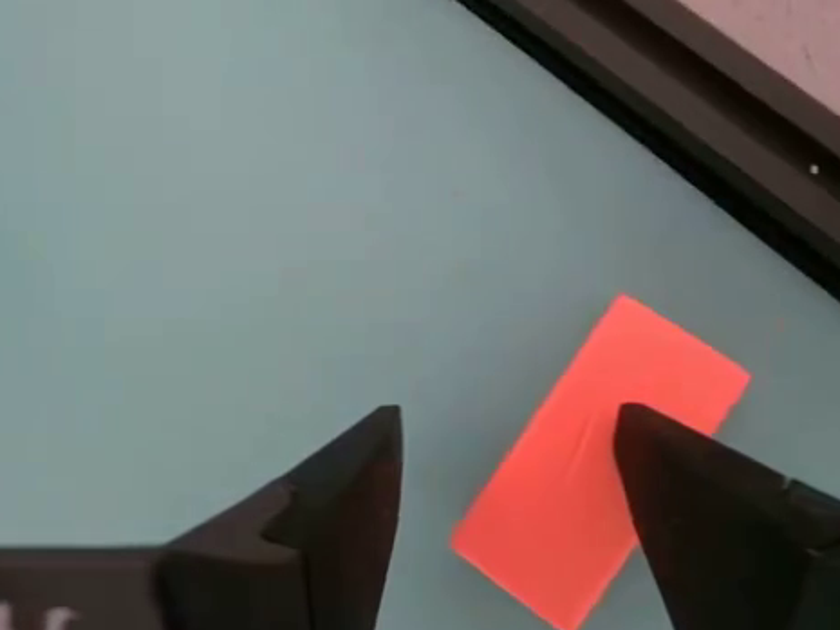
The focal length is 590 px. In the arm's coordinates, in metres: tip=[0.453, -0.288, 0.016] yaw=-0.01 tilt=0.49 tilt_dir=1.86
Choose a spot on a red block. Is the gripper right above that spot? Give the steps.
Red block: pixel (604, 463)
Spot straight below the gripper: (515, 423)
Gap right in the image ~ 0.016 m
Gap up in the image ~ -0.006 m
Image right, in the arm's axes = (cos(yaw), sin(yaw)) = (cos(-0.01), sin(-0.01)) = (1.000, -0.010)
Image up, in the arm's axes = (-sin(yaw), cos(yaw)) = (0.010, 1.000)
Move = gap right * image right + gap up * image up = 0.016 * (1.000, -0.010) + (-0.006) * (0.010, 1.000) = (0.016, -0.006) m
Target = tip + move = (0.453, -0.288) + (0.016, -0.006) = (0.469, -0.294) m
Distance to move = sqrt(0.016**2 + (-0.006)**2) = 0.017 m
Lined up (within 0.02 m)? 0.017 < 0.02, so yes
